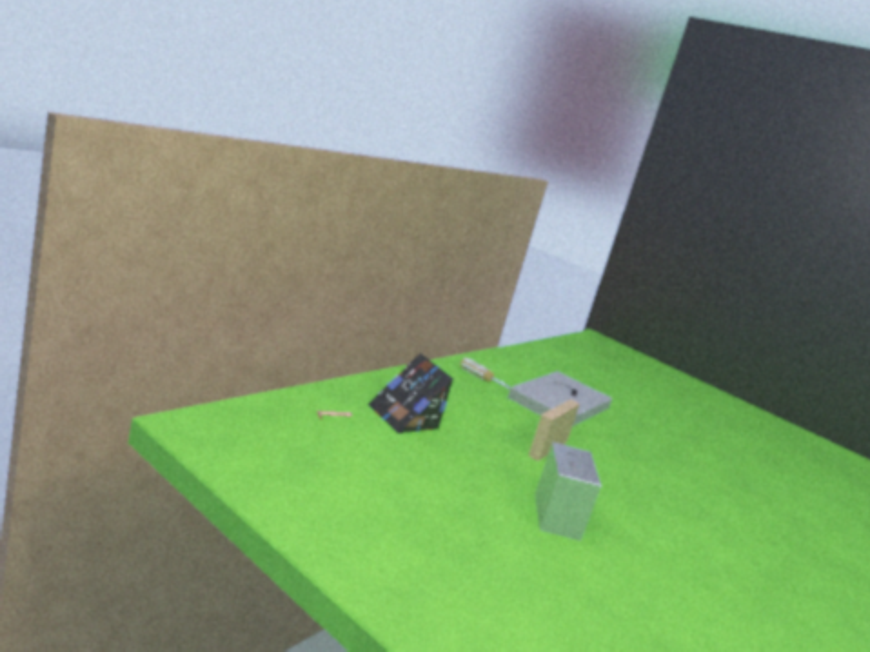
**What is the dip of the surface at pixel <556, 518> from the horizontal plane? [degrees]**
90°.

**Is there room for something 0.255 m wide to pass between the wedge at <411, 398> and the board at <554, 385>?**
No.

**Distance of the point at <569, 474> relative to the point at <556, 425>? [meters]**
0.152 m.

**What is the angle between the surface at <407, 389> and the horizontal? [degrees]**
48°.

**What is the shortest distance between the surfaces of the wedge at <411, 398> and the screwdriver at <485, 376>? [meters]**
0.153 m.

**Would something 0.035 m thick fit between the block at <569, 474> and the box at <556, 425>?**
Yes.

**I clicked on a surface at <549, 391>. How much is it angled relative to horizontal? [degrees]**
2°.

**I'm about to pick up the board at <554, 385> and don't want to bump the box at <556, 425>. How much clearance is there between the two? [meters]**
0.037 m.

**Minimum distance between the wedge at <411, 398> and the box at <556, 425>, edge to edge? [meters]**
0.104 m.

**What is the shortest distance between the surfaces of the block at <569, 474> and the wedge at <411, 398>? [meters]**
0.138 m.

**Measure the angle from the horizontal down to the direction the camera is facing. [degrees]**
18°.

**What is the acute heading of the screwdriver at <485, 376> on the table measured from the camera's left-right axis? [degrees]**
40°.

